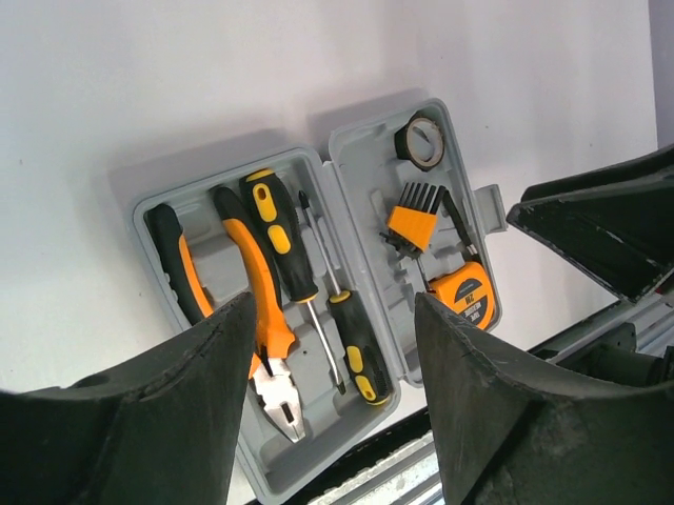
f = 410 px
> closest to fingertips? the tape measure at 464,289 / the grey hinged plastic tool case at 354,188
The grey hinged plastic tool case.
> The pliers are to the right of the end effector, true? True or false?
False.
